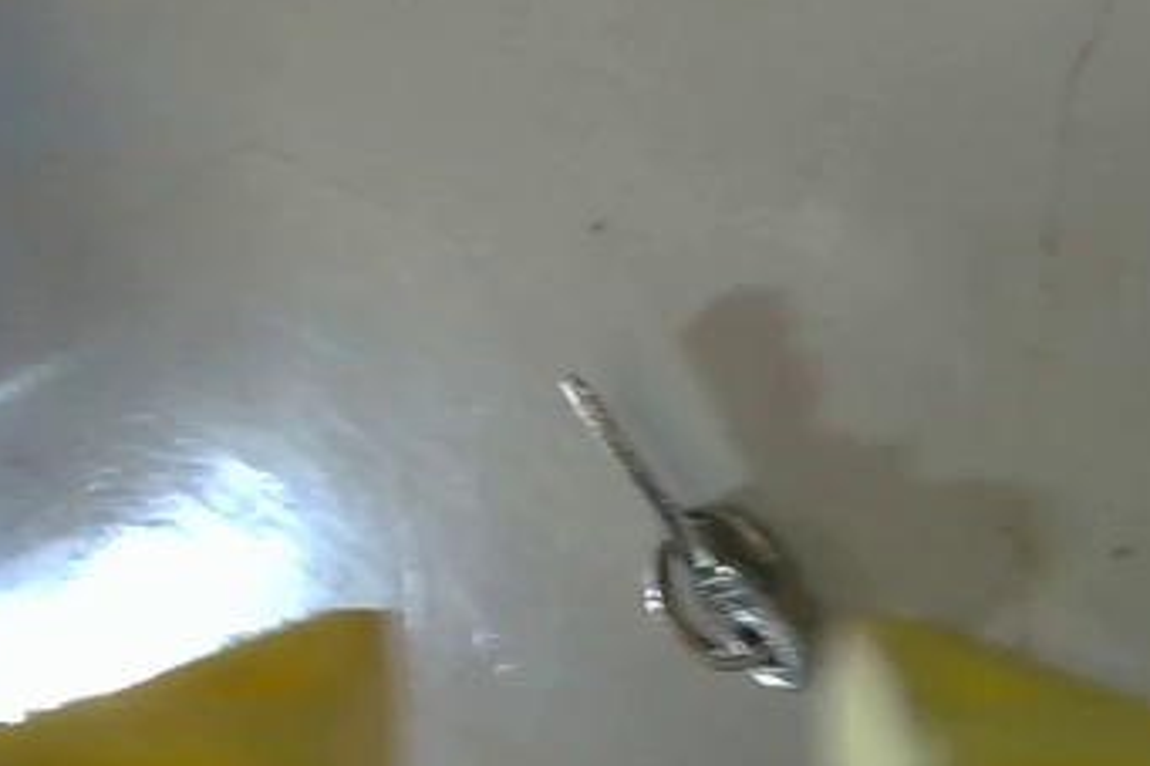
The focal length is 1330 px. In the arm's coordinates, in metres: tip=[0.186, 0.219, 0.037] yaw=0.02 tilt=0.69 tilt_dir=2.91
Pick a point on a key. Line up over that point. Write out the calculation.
Key: at (693, 548)
Where the gripper would land: (820, 517)
Gap right in the image ≈ -0.013 m
Gap up in the image ≈ -0.008 m
Image right, in the arm's axes = (cos(yaw), sin(yaw)) = (cos(0.02), sin(0.02)) = (1.000, 0.020)
Image up, in the arm's axes = (-sin(yaw), cos(yaw)) = (-0.020, 1.000)
Move = gap right * image right + gap up * image up = -0.013 * (1.000, 0.020) + (-0.008) * (-0.020, 1.000) = (-0.013, -0.008) m
New position = tip + move = (0.186, 0.219) + (-0.013, -0.008) = (0.173, 0.211) m
Length of the move = sqrt((-0.013)^2 + (-0.008)^2) = 0.015 m
Already lined up (within 0.02 m)? 0.015 < 0.02, so yes
